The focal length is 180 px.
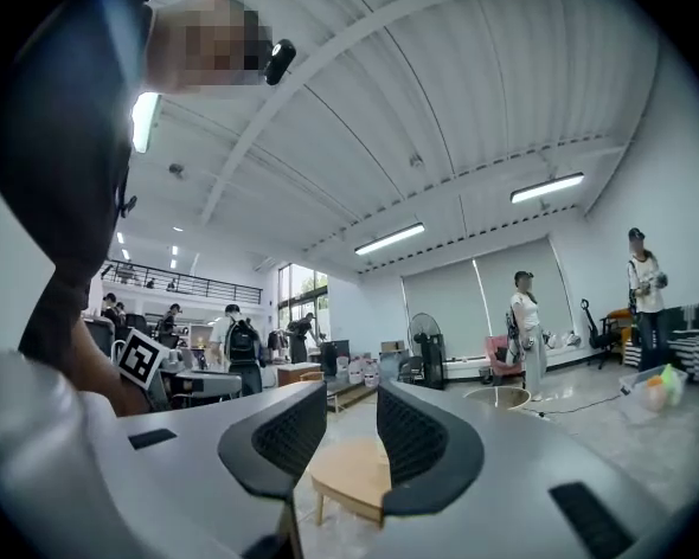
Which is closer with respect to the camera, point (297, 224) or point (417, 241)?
point (297, 224)

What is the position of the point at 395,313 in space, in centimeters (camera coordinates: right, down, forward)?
(112.5, 82.7, 426.5)

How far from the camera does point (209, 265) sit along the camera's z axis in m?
6.624

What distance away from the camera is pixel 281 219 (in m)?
2.573

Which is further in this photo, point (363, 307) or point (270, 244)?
point (363, 307)

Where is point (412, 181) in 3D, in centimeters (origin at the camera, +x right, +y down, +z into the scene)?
(78.9, -124.0, 205.0)

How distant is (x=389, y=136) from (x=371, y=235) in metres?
1.831

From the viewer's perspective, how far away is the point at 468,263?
11.771ft

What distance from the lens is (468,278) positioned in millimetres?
3528

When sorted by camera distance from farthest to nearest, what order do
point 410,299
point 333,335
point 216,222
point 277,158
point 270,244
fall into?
point 333,335
point 410,299
point 270,244
point 216,222
point 277,158

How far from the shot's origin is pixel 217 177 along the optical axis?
58.14 inches

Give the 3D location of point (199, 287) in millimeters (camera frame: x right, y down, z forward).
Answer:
(-6197, 219, 6146)

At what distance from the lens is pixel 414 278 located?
14.175 ft

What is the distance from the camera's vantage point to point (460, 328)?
11.199 ft

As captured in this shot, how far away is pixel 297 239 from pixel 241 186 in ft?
4.617

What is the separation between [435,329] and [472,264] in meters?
1.986

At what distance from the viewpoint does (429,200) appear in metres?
2.156

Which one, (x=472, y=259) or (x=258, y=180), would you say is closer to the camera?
(x=258, y=180)

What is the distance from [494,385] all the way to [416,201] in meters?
3.298

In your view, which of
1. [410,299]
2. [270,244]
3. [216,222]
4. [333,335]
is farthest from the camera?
[333,335]

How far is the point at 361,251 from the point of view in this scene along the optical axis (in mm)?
2975

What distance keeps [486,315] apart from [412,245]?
2156mm

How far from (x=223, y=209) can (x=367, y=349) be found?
4.312 meters
